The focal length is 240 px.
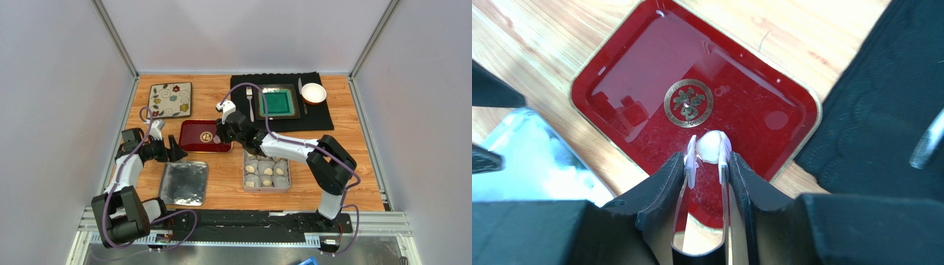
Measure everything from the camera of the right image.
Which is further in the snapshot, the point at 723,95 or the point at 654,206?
the point at 723,95

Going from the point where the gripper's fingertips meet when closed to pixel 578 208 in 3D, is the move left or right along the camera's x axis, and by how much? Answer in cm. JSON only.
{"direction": "left", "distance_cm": 1.8}

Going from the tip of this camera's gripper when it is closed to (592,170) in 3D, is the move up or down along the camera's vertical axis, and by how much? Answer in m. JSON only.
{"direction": "down", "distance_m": 0.027}

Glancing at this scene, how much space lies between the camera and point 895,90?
227 mm

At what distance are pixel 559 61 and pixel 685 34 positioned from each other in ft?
0.542

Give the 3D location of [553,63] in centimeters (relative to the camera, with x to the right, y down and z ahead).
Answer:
(-19.3, -8.6, 30.0)

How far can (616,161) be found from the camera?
0.868ft

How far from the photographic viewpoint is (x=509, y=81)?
30.5 centimetres

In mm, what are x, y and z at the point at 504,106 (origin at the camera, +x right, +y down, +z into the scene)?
(-199, -25, 234)

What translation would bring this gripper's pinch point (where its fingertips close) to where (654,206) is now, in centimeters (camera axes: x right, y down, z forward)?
(-1.4, 0.5, -8.1)

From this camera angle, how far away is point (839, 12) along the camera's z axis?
0.845 feet

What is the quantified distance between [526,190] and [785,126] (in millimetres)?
300

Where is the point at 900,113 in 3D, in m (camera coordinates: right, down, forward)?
(0.185, -0.017, 0.223)

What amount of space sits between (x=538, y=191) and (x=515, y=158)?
0.053 meters

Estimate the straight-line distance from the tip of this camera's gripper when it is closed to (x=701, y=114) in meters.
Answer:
0.113

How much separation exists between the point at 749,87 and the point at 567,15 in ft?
0.845

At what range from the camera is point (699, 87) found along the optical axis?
26.3 centimetres

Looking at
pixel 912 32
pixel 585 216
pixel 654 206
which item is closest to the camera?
pixel 585 216

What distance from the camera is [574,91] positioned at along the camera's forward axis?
27.0 cm

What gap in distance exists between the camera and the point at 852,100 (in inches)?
9.09

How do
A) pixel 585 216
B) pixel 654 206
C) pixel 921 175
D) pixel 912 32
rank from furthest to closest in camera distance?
1. pixel 912 32
2. pixel 921 175
3. pixel 654 206
4. pixel 585 216

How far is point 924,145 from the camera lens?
21.5cm

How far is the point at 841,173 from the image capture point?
0.218 metres

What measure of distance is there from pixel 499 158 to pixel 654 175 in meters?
0.146

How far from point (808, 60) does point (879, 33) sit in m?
0.072

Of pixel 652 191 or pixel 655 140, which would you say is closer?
pixel 652 191

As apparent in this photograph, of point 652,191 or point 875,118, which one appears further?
point 875,118
